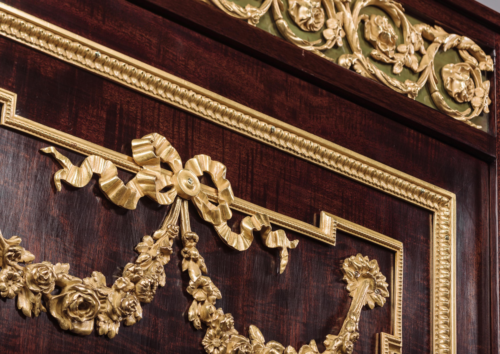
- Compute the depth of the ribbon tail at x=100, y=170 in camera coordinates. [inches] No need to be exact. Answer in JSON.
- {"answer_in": 35}
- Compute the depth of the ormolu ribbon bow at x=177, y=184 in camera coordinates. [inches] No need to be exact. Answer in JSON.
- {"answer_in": 37}
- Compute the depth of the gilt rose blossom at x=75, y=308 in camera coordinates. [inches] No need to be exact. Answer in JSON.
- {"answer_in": 33}
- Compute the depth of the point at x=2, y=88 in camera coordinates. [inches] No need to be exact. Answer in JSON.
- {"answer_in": 34}
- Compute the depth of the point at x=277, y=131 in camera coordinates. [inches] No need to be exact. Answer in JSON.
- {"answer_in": 40}
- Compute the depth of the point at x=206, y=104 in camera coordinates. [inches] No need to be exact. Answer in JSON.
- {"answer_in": 38}
